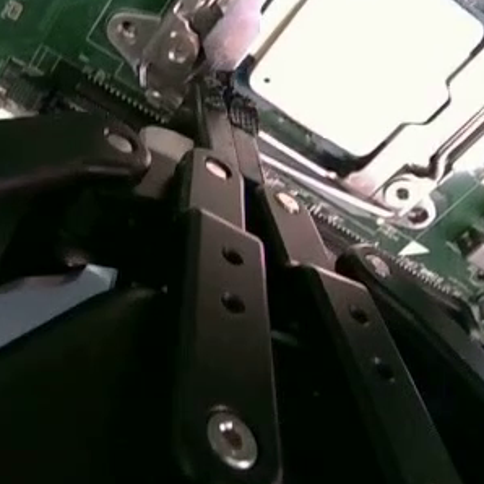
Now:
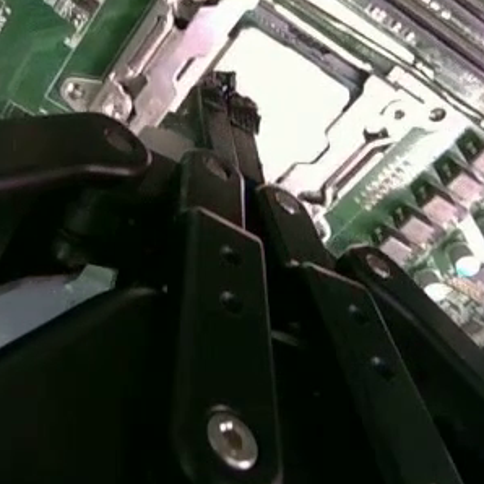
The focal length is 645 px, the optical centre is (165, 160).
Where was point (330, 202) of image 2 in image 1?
[442, 174]
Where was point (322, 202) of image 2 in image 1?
[431, 174]
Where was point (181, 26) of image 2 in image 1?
out of view
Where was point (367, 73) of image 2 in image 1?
out of view
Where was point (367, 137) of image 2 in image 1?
out of view
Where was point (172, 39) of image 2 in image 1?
out of view
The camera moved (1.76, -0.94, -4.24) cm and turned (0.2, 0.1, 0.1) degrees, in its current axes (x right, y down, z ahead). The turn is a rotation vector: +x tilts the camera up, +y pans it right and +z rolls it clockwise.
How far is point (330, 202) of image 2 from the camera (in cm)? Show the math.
In image 1: (442, 174)
Lens distortion: small
Corrected for the turn = (442, 174) rotated by (-0.2, -0.1, -0.1) degrees = (441, 176)
Parallax in x = 441 - 330 = 111 px
Pixels from centre = 441 - 165 = 276 px
Depth = (focal length * move right - pixels from centre * move ahead) / parallax = (645 * 1.76 - 276 * (-4.24)) / 111 = (1135.2 - (-1170.24)) / 111 = 2305.44 / 111 = 20.8 cm
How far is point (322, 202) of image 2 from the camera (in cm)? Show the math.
In image 1: (431, 174)
Lens distortion: small
Corrected for the turn = (431, 174) rotated by (-0.2, -0.1, -0.1) degrees = (430, 176)
Parallax in x = 430 - 322 = 108 px
Pixels from centre = 430 - 165 = 265 px
Depth = (focal length * move right - pixels from centre * move ahead) / parallax = (645 * 1.76 - 265 * (-4.24)) / 108 = (1135.2 - (-1123.6)) / 108 = 2258.8 / 108 = 20.9 cm
